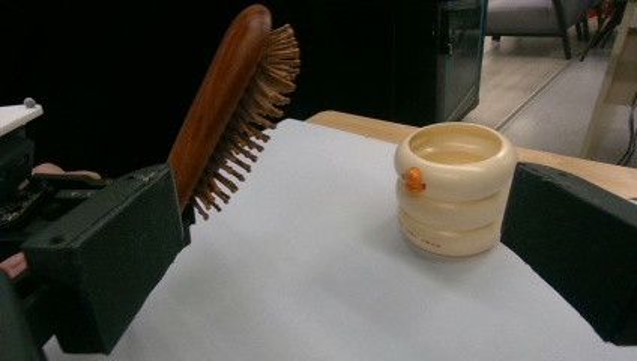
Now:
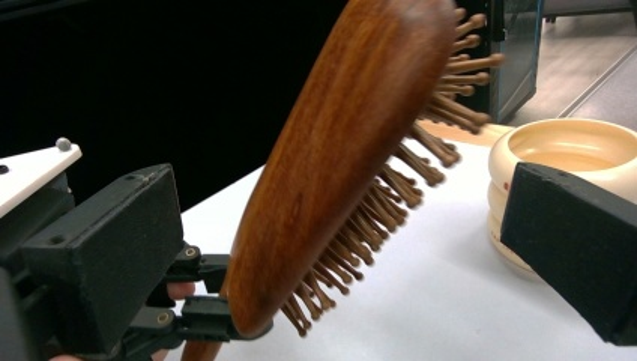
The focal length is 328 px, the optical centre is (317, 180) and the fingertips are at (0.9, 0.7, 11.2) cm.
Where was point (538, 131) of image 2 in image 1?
[438, 133]
